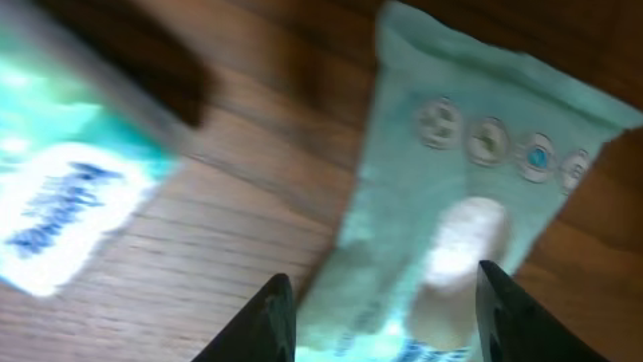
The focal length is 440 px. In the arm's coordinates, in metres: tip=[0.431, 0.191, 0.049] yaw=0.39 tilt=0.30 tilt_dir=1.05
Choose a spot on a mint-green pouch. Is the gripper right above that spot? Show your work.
Mint-green pouch: pixel (63, 142)
Where the gripper would land: (332, 209)
Offset right in the picture ≈ -0.064 m
Offset up in the picture ≈ 0.033 m
Picture right, in the arm's axes = (cos(yaw), sin(yaw)) = (cos(0.39), sin(0.39)) = (0.925, 0.380)
Picture up, in the arm's axes = (-sin(yaw), cos(yaw)) = (-0.380, 0.925)
Move = offset right · picture right + offset up · picture up = -0.064 · (0.925, 0.380) + 0.033 · (-0.380, 0.925) = (-0.072, 0.006) m
New position = tip + move = (0.431, 0.191) + (-0.072, 0.006) = (0.359, 0.197) m
Distance to move = √((-0.072)² + 0.006²) = 0.072 m
Lined up (within 0.02 m)? 0.072 ≥ 0.02, so no
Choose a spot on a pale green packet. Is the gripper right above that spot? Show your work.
Pale green packet: pixel (492, 128)
Where the gripper would land: (332, 209)
Offset right in the picture ≈ 0.057 m
Offset up in the picture ≈ 0.026 m
Picture right, in the arm's axes = (cos(yaw), sin(yaw)) = (cos(0.39), sin(0.39)) = (0.925, 0.380)
Picture up, in the arm's axes = (-sin(yaw), cos(yaw)) = (-0.380, 0.925)
Move = offset right · picture right + offset up · picture up = 0.057 · (0.925, 0.380) + 0.026 · (-0.380, 0.925) = (0.043, 0.046) m
New position = tip + move = (0.431, 0.191) + (0.043, 0.046) = (0.474, 0.237) m
Distance to move = √(0.043² + 0.046²) = 0.063 m
Lined up (within 0.02 m)? 0.063 ≥ 0.02, so no
